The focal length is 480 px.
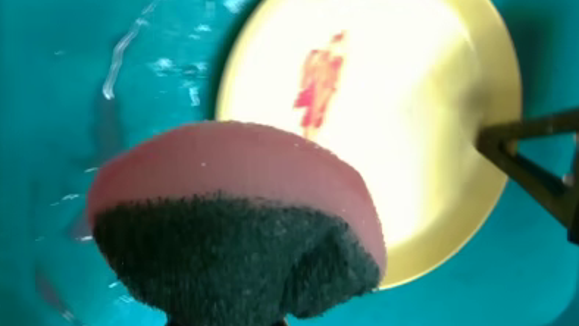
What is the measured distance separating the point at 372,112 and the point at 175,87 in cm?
11.4

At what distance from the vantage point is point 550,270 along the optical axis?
0.365 m

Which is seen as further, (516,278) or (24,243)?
(516,278)

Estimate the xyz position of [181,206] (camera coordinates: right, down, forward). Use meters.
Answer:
(-0.015, 0.006, 0.066)

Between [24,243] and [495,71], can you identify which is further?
[495,71]

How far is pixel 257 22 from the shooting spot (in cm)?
24.1

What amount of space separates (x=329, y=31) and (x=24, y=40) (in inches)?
6.07

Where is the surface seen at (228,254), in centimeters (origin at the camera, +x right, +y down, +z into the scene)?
(-0.9, 1.3, 6.7)

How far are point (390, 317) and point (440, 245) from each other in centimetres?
5.5

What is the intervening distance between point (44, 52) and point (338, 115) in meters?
0.157

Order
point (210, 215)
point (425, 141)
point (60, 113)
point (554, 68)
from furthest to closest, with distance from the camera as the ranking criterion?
1. point (554, 68)
2. point (425, 141)
3. point (60, 113)
4. point (210, 215)

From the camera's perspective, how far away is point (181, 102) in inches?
9.34

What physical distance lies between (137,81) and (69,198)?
0.067 m

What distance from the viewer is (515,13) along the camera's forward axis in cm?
31.0

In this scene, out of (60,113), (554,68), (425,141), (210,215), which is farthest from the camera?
(554,68)

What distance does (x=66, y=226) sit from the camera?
22.6 cm

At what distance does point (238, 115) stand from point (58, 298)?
0.431ft

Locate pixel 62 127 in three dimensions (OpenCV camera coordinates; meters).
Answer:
(-0.109, -0.017, 0.216)

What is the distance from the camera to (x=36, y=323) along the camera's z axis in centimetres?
22.8

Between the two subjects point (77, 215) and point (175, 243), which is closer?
point (175, 243)

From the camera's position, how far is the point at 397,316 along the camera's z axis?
0.318 meters

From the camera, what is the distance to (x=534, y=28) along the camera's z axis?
1.045ft

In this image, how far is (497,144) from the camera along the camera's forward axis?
0.298 meters
